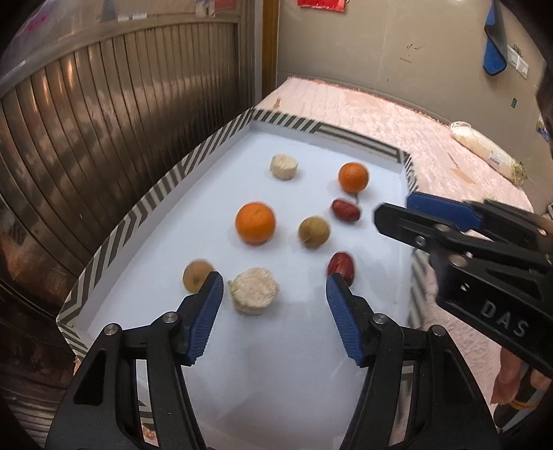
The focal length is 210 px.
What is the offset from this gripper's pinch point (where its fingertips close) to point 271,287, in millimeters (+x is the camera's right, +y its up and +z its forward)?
(-1, -5, 4)

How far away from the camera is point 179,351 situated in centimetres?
6.2

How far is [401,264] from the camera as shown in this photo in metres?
0.162

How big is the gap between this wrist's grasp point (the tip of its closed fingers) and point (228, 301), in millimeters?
38

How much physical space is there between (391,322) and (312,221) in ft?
0.332

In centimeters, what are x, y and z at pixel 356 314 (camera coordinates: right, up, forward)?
(3.5, -3.7, 7.9)

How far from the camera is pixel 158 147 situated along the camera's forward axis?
0.329 metres

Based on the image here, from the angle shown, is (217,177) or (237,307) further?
(217,177)

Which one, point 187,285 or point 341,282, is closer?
point 341,282

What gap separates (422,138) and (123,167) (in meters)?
0.567

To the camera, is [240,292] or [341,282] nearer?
[341,282]

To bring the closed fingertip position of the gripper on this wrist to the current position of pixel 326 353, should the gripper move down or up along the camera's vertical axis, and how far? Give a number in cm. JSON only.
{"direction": "down", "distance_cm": 5.0}

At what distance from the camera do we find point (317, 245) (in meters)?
0.162

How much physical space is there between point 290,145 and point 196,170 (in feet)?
0.419

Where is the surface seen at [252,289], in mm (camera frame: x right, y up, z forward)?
(-13, -40, 130)

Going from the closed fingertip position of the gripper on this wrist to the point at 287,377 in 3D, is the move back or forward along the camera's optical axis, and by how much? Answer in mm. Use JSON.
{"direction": "back", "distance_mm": 20}

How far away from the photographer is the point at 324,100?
0.413 metres

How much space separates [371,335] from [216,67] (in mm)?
571

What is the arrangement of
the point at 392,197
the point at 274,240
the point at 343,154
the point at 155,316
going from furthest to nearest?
the point at 343,154 > the point at 392,197 > the point at 274,240 > the point at 155,316

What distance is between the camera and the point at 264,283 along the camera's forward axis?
0.135 m

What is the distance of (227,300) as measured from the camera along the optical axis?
14.1 cm

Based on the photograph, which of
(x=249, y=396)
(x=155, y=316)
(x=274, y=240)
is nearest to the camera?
(x=249, y=396)

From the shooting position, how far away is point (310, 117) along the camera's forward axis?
33.8 cm

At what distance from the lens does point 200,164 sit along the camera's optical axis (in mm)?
210

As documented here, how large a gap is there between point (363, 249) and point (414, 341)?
11.5 centimetres

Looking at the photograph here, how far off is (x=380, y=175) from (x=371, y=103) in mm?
346

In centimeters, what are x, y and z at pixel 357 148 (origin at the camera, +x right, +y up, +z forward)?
(10.8, 10.0, 24.7)
